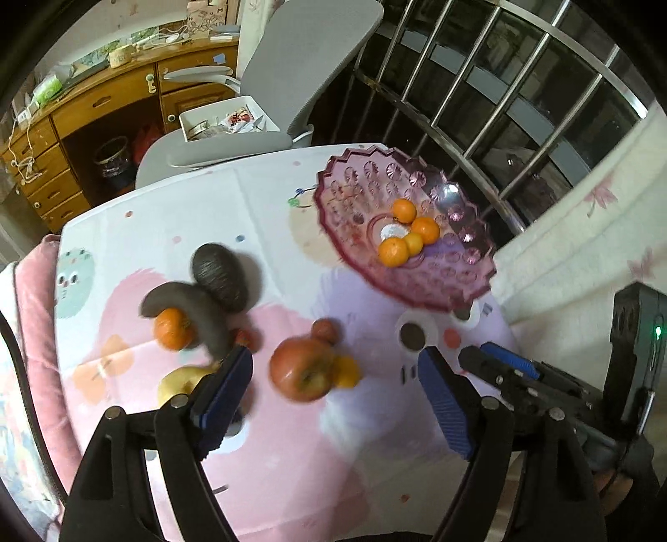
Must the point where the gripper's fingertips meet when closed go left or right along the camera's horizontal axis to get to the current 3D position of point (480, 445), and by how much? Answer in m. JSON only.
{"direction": "right", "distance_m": 0.042}

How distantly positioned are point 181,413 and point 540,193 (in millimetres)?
579

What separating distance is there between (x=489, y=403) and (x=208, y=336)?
0.756ft

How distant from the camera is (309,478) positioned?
8.57 inches

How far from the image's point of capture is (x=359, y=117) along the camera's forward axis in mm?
685

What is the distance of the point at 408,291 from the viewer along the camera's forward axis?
0.924 ft

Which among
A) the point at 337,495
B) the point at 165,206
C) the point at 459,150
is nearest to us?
the point at 337,495

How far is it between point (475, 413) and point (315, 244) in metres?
0.300

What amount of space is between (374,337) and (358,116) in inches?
27.75

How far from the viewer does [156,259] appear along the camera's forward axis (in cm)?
28.0

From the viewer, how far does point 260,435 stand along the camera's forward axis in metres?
0.228

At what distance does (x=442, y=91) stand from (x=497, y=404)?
0.619 meters

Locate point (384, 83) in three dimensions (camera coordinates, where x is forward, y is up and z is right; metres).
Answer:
(0.541, 0.553, 0.145)

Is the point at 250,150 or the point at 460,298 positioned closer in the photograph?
the point at 460,298

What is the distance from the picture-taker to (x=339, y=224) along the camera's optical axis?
318 mm

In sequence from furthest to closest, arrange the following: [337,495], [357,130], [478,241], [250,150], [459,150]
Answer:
[357,130] → [459,150] → [250,150] → [478,241] → [337,495]

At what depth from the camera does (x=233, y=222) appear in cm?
32.9

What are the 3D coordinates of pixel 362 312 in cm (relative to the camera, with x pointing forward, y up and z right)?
(31.5, -3.6, 3.8)

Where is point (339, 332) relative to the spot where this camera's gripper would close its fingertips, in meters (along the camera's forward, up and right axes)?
(0.167, -0.023, 0.009)

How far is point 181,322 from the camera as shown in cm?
22.4

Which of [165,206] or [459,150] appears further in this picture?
[459,150]

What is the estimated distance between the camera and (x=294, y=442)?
23.3 cm

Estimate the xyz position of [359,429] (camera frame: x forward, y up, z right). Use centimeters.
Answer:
(25.3, -16.3, 3.0)

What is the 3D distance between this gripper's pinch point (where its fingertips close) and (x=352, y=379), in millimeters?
141

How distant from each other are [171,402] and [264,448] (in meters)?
0.204

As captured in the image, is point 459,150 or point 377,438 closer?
point 377,438

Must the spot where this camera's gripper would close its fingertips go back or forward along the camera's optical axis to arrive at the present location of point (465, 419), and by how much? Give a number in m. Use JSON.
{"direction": "back", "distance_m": 0.066}
